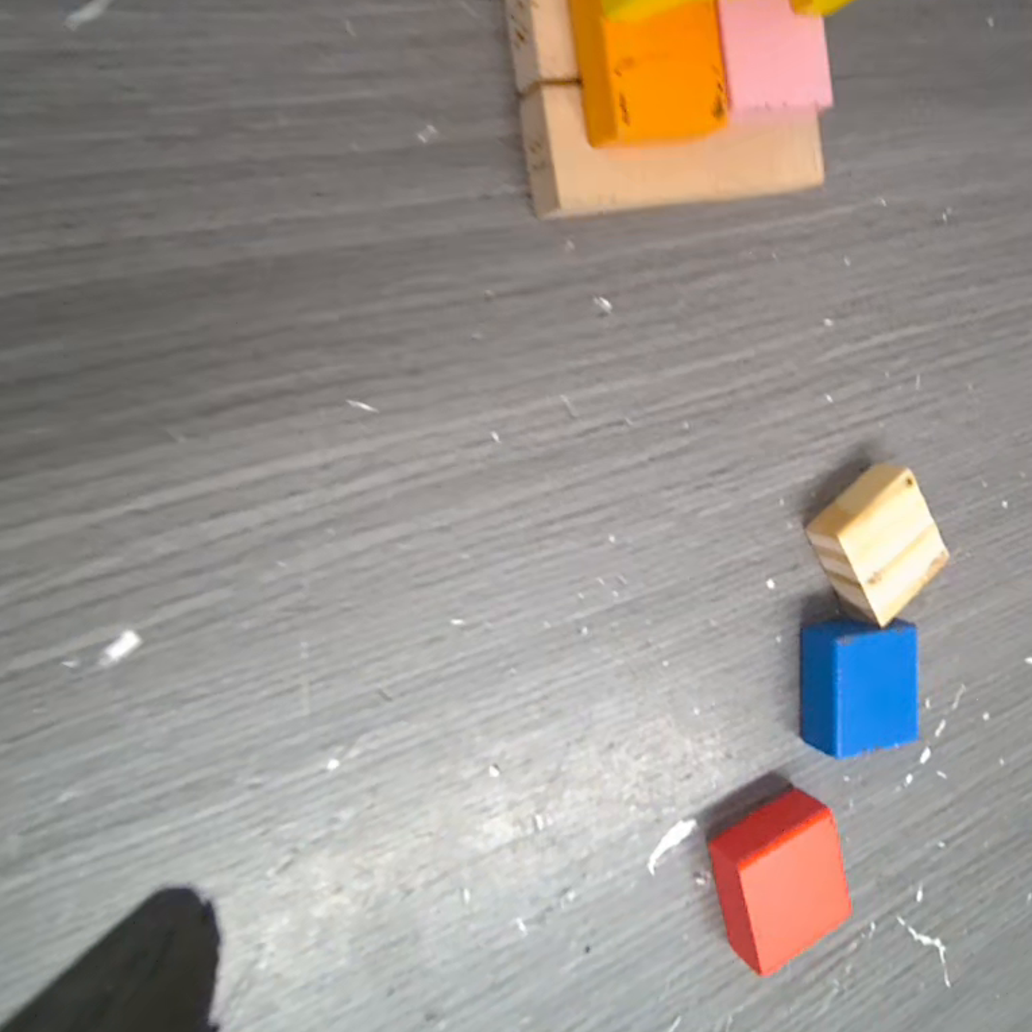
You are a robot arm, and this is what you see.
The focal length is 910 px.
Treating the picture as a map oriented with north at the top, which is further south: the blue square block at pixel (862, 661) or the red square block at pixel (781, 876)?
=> The red square block
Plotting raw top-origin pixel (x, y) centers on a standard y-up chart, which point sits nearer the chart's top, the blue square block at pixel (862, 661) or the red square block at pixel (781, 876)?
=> The red square block
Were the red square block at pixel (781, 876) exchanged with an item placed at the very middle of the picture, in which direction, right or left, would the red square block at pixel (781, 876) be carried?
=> Left
